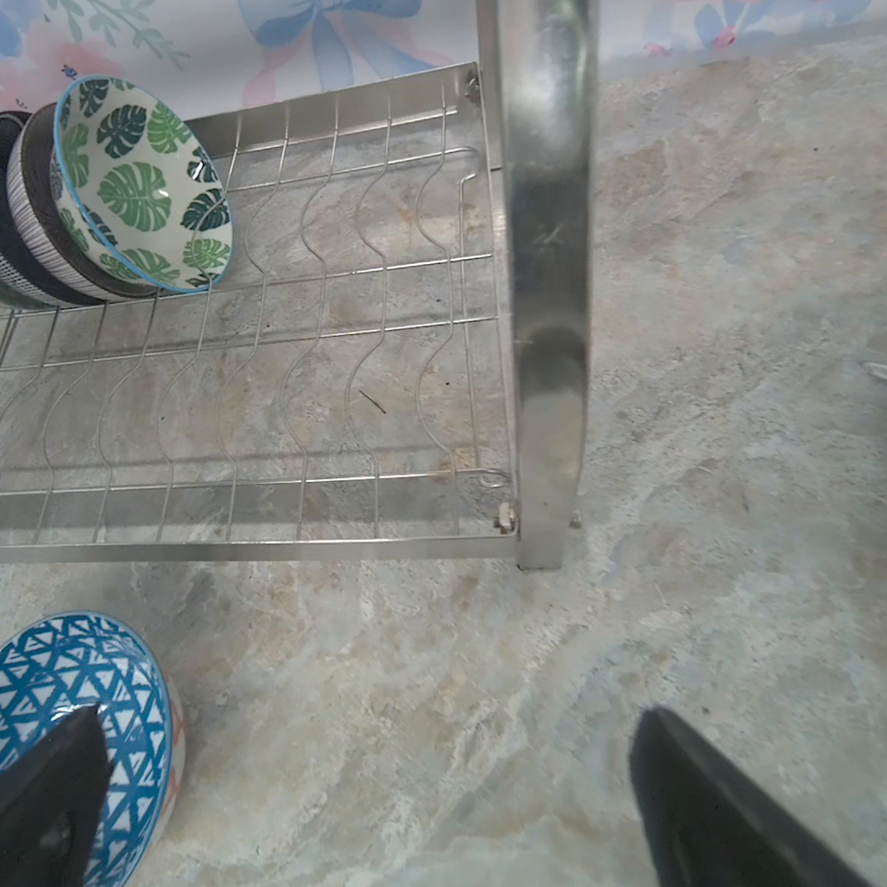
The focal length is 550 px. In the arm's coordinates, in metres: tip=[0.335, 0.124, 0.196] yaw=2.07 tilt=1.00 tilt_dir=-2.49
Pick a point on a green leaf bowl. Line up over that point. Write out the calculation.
Green leaf bowl: at (143, 189)
Where the gripper would land: (460, 746)
Offset right in the picture ≈ -0.180 m
Offset up in the picture ≈ 0.311 m
Picture right, in the arm's axes = (cos(yaw), sin(yaw)) = (cos(2.07), sin(2.07)) = (-0.479, 0.878)
Picture up, in the arm's axes = (-sin(yaw), cos(yaw)) = (-0.878, -0.479)
Move = offset right · picture right + offset up · picture up = -0.180 · (-0.479, 0.878) + 0.311 · (-0.878, -0.479) = (-0.187, -0.307) m
Goal = tip + move = (0.335, 0.124) + (-0.187, -0.307) = (0.148, -0.183) m
Length of the move = √((-0.187)² + (-0.307)²) = 0.359 m
Lined up before the move (within 0.02 m)? 0.359 ≥ 0.02, so no
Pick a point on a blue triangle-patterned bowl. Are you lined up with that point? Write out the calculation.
Blue triangle-patterned bowl: at (12, 706)
Where the gripper would land: (460, 746)
Offset right in the picture ≈ -0.206 m
Offset up in the picture ≈ 0.018 m
Picture right, in the arm's axes = (cos(yaw), sin(yaw)) = (cos(2.07), sin(2.07)) = (-0.479, 0.878)
Picture up, in the arm's axes = (-sin(yaw), cos(yaw)) = (-0.878, -0.479)
Move = offset right · picture right + offset up · picture up = -0.206 · (-0.479, 0.878) + 0.018 · (-0.878, -0.479) = (0.083, -0.189) m
Goal = tip + move = (0.335, 0.124) + (0.083, -0.189) = (0.418, -0.065) m
Length of the move = √(0.083² + (-0.189)²) = 0.206 m
Lined up (within 0.02 m)? 0.206 ≥ 0.02, so no
